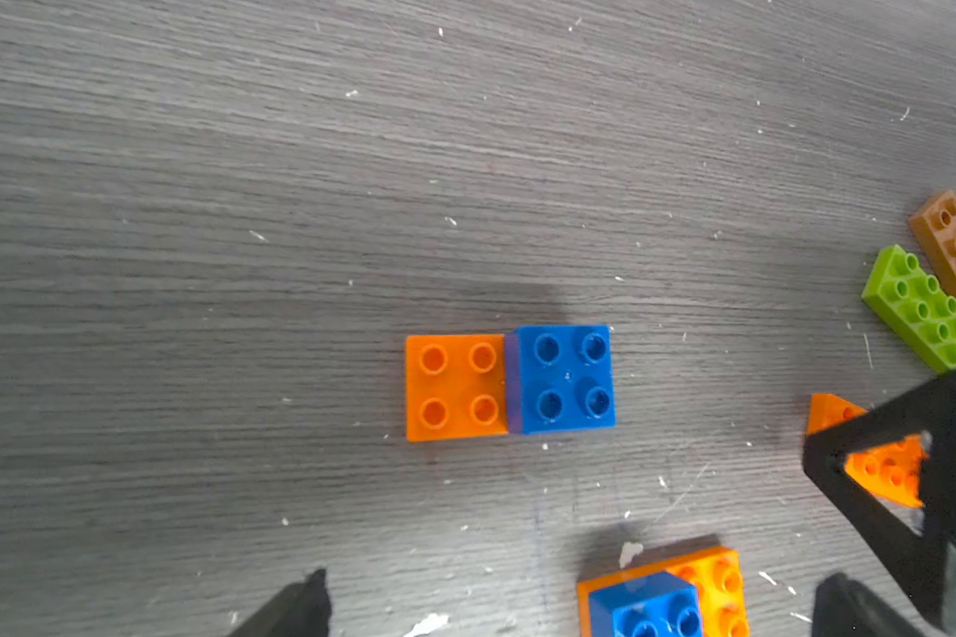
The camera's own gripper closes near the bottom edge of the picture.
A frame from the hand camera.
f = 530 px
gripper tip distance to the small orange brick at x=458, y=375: 3.6in
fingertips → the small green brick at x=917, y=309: 9.6in
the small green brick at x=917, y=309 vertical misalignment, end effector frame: 0.9in down
